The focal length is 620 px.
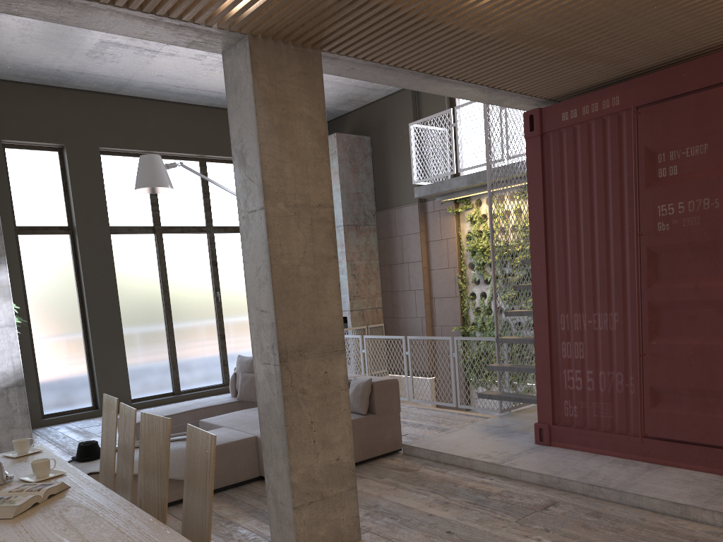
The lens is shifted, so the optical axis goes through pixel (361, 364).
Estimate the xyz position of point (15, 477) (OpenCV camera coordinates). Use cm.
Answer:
(-187, 61, 334)

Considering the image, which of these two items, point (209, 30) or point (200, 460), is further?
point (209, 30)

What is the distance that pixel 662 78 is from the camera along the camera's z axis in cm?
467

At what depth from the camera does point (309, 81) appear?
3.89 m

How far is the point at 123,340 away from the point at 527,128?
7483 mm

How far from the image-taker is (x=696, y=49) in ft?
14.7

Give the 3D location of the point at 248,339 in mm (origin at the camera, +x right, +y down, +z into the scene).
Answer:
(-2176, -469, 11887)

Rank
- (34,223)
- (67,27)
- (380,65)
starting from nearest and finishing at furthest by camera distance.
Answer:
(380,65)
(67,27)
(34,223)

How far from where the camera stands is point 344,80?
10.2 meters

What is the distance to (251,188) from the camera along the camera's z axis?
3821mm

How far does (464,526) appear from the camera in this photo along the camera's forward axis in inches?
174

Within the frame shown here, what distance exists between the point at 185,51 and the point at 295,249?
242 inches

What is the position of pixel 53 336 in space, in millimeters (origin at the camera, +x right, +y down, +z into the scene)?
(-4839, -428, 9721)

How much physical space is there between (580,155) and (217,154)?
758 cm

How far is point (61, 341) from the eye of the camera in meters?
9.80

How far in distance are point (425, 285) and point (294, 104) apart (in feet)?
24.4

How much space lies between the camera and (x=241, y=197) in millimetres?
3923

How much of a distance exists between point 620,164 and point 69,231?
8.20 meters

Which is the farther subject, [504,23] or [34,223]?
[34,223]

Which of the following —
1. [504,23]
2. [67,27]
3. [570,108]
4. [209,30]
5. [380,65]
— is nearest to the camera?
[209,30]

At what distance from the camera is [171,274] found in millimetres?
10873

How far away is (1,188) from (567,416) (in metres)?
8.43

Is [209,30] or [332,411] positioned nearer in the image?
[209,30]
